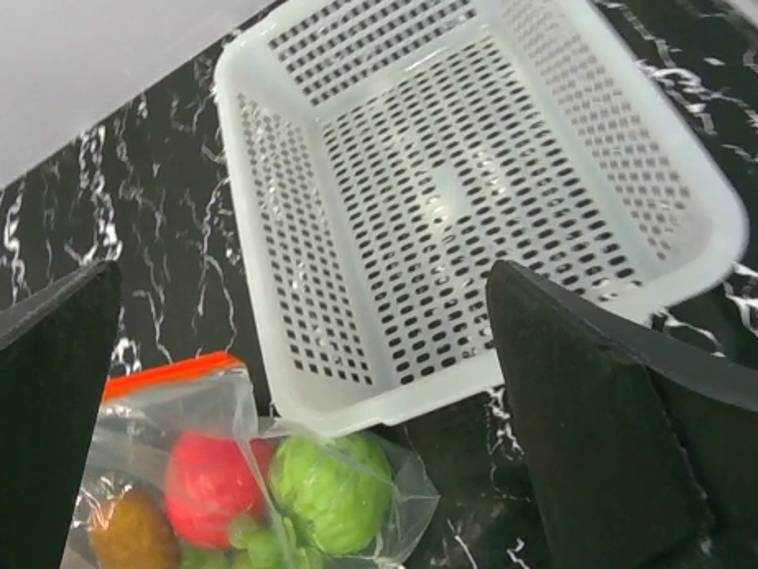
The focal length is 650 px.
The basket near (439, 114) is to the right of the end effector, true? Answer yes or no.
yes
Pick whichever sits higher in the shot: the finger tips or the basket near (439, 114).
the basket near (439, 114)
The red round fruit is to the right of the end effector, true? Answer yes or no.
no
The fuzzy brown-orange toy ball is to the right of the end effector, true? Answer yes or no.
no
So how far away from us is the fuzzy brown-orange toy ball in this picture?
15.8 in
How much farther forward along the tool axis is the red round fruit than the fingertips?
1.4 in
